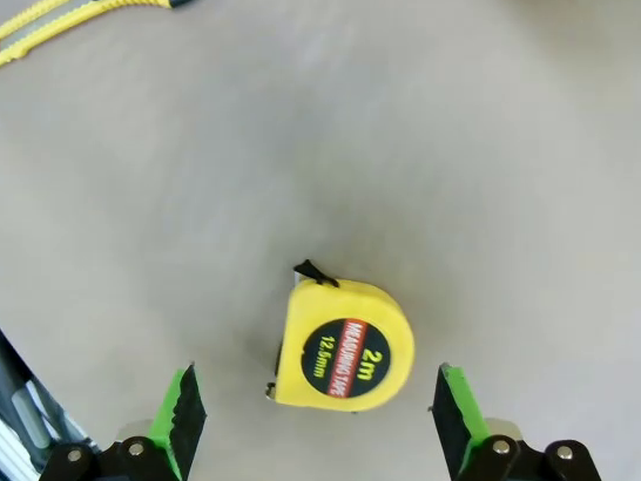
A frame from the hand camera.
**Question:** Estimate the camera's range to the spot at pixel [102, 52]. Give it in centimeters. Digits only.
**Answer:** 17.4

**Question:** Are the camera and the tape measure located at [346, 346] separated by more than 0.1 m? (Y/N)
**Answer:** Y

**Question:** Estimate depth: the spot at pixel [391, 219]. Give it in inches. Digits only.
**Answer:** 7.3

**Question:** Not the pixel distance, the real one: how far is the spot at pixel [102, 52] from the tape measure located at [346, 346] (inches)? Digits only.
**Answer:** 7.1

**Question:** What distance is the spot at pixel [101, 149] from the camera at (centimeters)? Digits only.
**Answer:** 18.5

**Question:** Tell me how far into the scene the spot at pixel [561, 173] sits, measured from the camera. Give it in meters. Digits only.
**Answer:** 0.176

